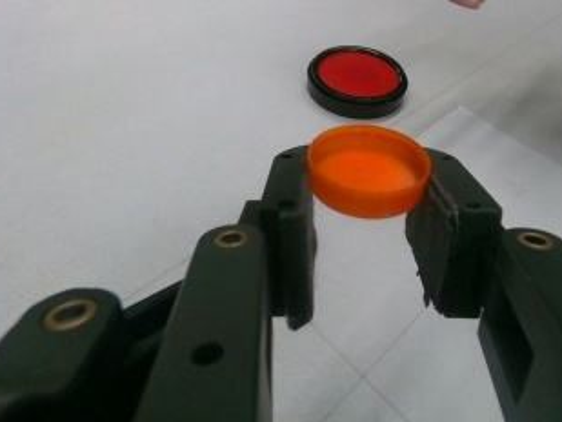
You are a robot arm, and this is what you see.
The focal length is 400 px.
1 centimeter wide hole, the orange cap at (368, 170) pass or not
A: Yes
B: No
B
